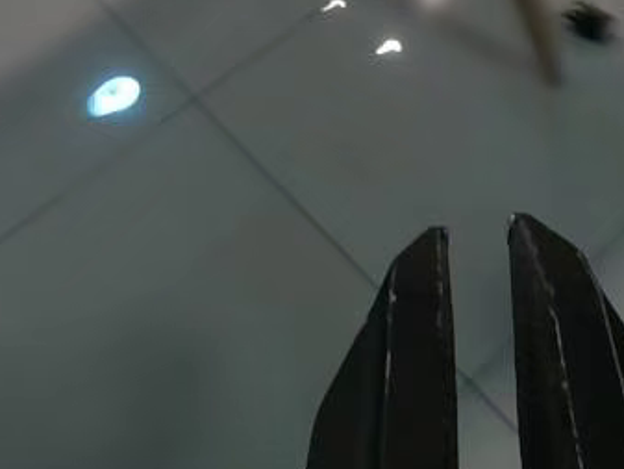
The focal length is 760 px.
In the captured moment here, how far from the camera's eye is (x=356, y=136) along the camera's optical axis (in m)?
0.969

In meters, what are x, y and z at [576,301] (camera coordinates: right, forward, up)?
(0.030, 0.085, -0.008)

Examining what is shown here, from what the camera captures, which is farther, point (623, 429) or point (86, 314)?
point (86, 314)

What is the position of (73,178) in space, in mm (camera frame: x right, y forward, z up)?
(-302, 1024, 74)

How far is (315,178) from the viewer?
3.134 feet

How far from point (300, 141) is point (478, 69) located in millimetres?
256

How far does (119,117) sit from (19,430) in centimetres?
40.1

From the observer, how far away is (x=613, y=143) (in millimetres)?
895

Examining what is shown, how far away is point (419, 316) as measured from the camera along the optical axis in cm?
8.6

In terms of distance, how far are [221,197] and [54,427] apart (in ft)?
1.029

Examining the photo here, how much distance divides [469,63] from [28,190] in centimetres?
59.5

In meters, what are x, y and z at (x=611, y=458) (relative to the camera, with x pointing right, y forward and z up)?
(0.027, 0.069, -0.021)

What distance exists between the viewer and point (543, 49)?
88.9cm

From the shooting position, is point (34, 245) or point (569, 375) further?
point (34, 245)

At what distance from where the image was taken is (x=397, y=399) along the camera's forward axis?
0.076m

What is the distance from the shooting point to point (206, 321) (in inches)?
35.79

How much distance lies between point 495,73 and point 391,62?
0.142 meters

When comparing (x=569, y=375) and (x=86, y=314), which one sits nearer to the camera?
(x=569, y=375)

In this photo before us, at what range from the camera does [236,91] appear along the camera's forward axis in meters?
1.036

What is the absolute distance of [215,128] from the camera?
1.018 meters

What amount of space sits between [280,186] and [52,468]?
397mm
